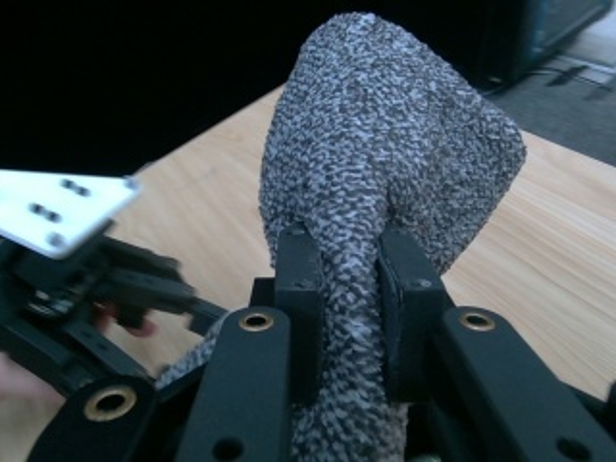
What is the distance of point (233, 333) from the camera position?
0.07m

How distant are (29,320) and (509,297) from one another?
30.1cm

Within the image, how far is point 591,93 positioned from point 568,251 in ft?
4.61

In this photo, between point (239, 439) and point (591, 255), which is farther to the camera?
point (591, 255)

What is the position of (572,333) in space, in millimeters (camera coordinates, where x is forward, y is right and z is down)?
(278, 176, 69)

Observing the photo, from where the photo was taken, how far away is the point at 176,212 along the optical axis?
0.43m

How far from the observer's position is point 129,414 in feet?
0.18

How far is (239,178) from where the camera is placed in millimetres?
449

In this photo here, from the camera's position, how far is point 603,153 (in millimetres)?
1227

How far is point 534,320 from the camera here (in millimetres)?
289

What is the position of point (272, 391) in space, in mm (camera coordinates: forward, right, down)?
(56, -5, 21)

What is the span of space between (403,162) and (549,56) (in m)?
1.81

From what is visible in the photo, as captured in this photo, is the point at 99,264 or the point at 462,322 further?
the point at 99,264

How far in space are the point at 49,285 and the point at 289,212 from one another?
6.62 inches

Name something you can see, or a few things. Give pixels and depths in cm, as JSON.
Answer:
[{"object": "grey knitted sock", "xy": [380, 154], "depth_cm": 10.6}]

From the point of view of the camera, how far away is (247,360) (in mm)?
61

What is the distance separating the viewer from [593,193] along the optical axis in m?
0.35
